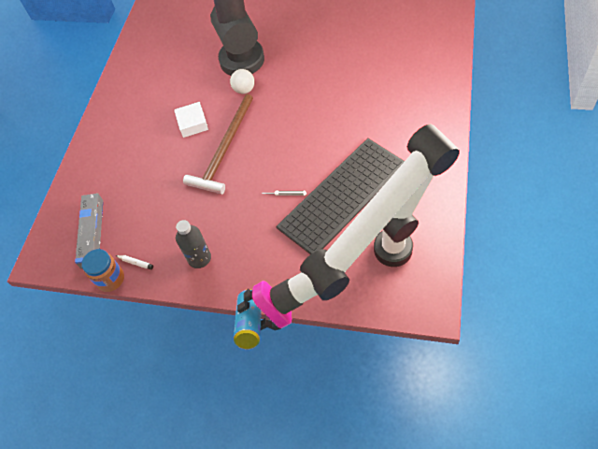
does the camera sit more than 1.5 m from the can seen at (x=247, y=325)

nope

Between the spot at pixel (x=215, y=153) and the bottle seen at (x=192, y=245), which is further from where the shot was taken?

It's the spot at pixel (x=215, y=153).

How far is the spot at pixel (x=271, y=25) from where the picture was taken? Report lengths in m.

It's roughly 1.89 m from the lens.

What's the depth to the box seen at (x=89, y=225)? Report lengths in m.

1.53 m or so.

Which is the more distant of the spot at pixel (x=229, y=126) and the jar seen at (x=103, y=270)?

It's the spot at pixel (x=229, y=126).

Let me know the depth of the spot at pixel (x=123, y=278). Report lengths in m.

Maybe 1.47 m.

How far off is the spot at pixel (x=234, y=373) from whoever took this picture? Report lengths in m.

2.06 m, roughly.

How far into the scene is the spot at pixel (x=344, y=184), counting from the camera? Report lengths in m.

That's 1.54 m.

